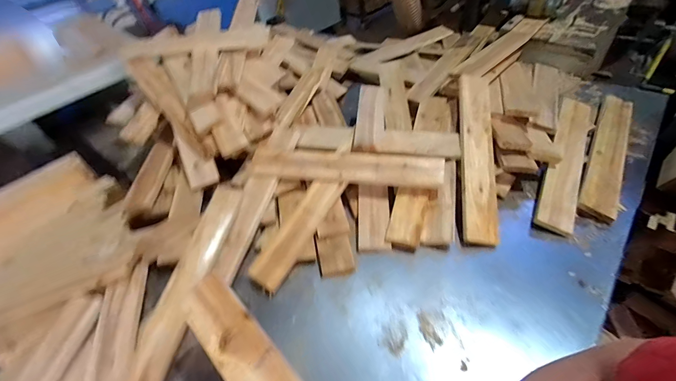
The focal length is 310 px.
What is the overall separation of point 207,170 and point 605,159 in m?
1.162

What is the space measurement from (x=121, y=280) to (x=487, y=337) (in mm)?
795

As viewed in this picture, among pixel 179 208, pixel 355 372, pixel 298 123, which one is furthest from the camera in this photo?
pixel 298 123

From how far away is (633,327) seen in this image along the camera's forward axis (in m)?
1.207

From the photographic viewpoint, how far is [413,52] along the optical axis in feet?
4.842

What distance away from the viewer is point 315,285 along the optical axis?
28.72 inches

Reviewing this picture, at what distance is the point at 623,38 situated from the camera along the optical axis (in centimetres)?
162.3

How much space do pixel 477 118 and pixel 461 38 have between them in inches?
31.77

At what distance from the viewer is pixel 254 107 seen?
0.979m

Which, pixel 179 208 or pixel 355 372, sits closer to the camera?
pixel 355 372

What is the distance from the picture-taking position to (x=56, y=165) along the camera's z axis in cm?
108.8

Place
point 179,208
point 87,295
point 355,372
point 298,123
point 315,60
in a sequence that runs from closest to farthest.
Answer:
point 355,372 → point 87,295 → point 179,208 → point 298,123 → point 315,60

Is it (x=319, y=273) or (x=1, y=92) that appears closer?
(x=319, y=273)

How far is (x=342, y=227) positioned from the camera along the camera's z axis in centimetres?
79.9

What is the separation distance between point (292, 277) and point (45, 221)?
3.006ft

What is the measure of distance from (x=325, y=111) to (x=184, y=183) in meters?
0.528

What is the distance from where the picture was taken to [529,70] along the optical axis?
4.245 feet

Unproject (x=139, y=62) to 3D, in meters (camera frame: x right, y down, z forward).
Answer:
(-0.683, -0.439, 1.077)

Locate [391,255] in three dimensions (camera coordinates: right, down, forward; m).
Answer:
(0.131, 0.161, 0.772)

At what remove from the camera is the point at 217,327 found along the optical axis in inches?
19.39

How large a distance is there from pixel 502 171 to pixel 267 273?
682 millimetres

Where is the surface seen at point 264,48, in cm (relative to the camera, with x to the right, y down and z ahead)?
(-27.8, -53.9, 118.7)

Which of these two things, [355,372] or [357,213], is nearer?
[355,372]
